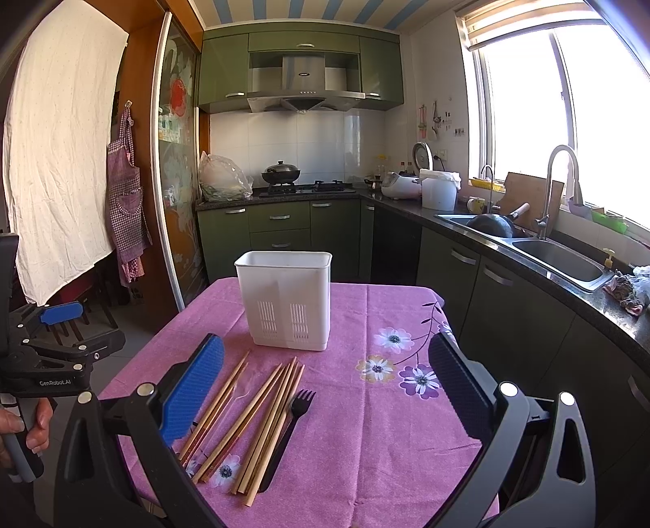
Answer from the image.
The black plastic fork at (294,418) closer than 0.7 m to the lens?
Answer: Yes
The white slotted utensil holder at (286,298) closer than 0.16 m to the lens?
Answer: No
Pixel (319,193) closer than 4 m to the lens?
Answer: Yes
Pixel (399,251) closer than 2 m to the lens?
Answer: Yes
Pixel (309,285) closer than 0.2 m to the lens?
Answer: No
